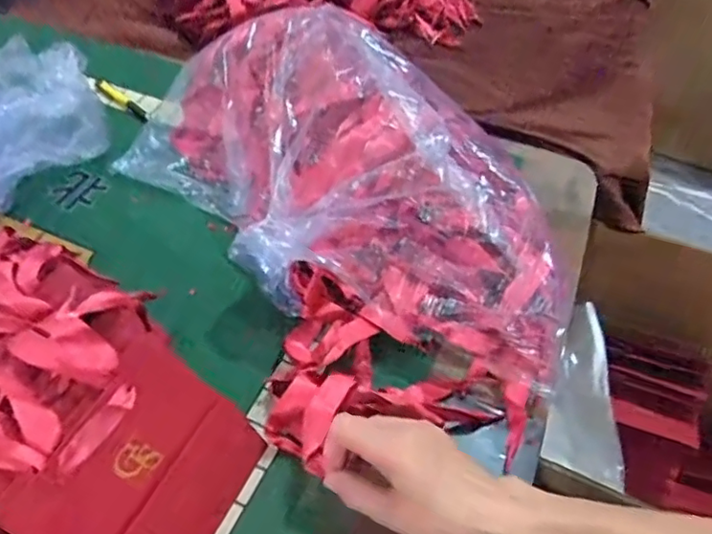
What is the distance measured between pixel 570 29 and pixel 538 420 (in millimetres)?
709

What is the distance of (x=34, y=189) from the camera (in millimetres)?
641

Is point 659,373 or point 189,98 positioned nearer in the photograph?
point 189,98

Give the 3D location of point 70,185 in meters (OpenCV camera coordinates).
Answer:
(-0.312, -0.089, 0.654)

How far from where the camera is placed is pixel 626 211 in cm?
71.0

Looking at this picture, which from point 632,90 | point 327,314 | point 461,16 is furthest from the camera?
point 632,90

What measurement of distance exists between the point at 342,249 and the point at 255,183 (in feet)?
0.386

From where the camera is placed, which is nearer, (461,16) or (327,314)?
(327,314)

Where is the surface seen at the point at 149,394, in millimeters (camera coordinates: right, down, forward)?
(-141, 87, 404)

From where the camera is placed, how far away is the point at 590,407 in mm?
736

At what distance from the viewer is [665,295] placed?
75.3 cm

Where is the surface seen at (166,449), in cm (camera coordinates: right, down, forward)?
(-13.1, 12.7, 40.9)

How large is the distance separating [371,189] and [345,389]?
0.173 meters

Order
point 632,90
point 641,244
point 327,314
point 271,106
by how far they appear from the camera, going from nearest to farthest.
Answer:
1. point 327,314
2. point 271,106
3. point 641,244
4. point 632,90

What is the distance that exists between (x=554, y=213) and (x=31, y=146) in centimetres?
54.2

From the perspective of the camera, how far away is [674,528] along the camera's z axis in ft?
1.186

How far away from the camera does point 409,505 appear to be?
1.227ft

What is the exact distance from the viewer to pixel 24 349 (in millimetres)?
385

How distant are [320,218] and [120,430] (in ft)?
0.751

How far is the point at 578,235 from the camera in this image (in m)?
0.599

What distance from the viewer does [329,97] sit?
1.819 feet

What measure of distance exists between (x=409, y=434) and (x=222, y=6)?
0.661 metres

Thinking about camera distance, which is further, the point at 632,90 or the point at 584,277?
the point at 632,90
